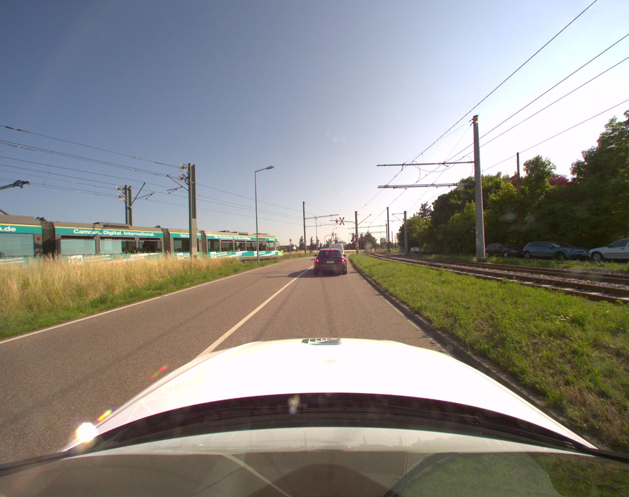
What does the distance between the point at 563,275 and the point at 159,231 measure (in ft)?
80.7

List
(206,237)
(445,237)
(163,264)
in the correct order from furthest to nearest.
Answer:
(445,237)
(206,237)
(163,264)

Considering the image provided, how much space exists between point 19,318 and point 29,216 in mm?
14060

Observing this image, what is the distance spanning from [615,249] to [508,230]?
38.9 ft

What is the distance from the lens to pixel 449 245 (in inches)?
1465

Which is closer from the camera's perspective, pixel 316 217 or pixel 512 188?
pixel 512 188

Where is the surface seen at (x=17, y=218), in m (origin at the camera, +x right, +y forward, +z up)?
(-16.37, 13.45, 1.66)

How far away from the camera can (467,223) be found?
32.4 meters

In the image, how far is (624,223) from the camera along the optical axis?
17.2m

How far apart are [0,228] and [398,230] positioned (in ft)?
232

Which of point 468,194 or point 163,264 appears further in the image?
point 468,194

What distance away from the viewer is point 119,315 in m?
5.87

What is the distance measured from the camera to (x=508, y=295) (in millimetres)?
4714

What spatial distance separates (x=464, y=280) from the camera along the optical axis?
669cm

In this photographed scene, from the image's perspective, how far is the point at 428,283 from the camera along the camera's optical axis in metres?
7.01

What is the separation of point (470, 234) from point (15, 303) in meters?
37.2

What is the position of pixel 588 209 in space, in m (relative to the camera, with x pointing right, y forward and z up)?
(24.09, 20.67, 3.34)

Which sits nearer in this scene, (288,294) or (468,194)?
(288,294)

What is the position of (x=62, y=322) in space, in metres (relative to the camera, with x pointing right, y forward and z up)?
(-5.55, 5.38, -1.61)

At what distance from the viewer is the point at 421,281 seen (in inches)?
300

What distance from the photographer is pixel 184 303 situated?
6.91 metres

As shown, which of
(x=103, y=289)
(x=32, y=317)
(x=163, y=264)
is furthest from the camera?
(x=163, y=264)

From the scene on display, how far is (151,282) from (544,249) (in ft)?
84.3
